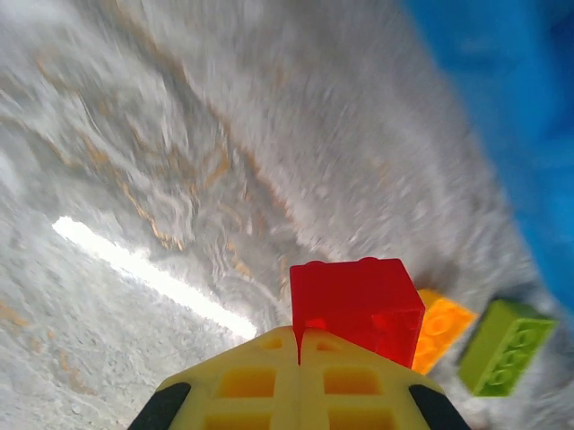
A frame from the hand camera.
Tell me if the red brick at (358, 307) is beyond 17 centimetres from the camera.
No

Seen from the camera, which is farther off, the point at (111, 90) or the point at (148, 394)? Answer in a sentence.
In this photo, of the point at (111, 90) and the point at (148, 394), the more distant one is the point at (148, 394).

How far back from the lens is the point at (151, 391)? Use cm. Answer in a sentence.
The range from the camera to the point at (151, 391) is 19.6 centimetres.

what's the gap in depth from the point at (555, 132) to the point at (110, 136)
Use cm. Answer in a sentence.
The depth offset of the point at (110, 136) relative to the point at (555, 132) is 2.5 centimetres.

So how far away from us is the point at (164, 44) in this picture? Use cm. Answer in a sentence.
From where the picture was taken, the point at (164, 44) is about 13.2 centimetres away.

